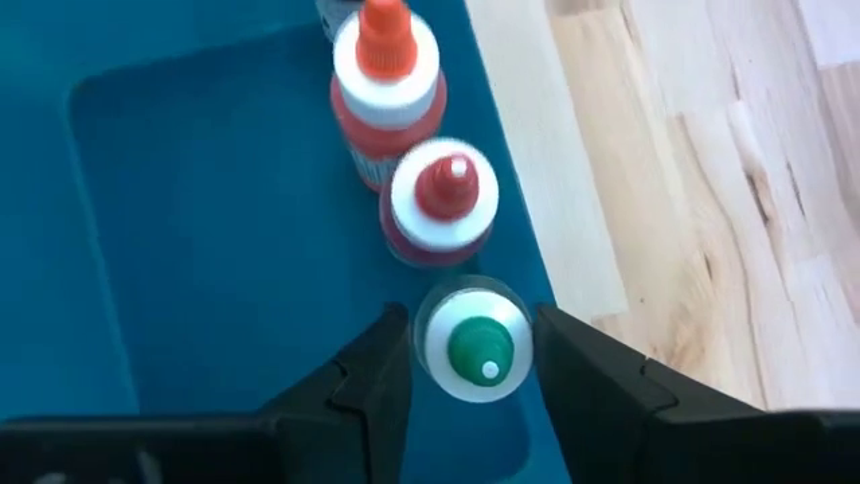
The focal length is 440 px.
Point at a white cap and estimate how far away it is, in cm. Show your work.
Location: (440, 235)
Opposite edges: (444, 139), (444, 250)
Size in the image = 250 - 139 = 111 px
Real size ≈ 2.7 cm
Depth = focal length * real size / size in the image = 440 * 2.7 / 111 = 10.7 cm
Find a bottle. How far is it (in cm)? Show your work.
Location: (473, 323)
Opposite edges: (433, 380), (517, 296)
Size in the image = sqrt((517 - 433)^2 + (380 - 296)^2) = 119 px
Real size ≈ 2.8 cm
Depth = focal length * real size / size in the image = 440 * 2.8 / 119 = 10.4 cm
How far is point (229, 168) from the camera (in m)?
0.204
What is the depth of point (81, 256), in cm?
18.9
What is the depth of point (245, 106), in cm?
20.7
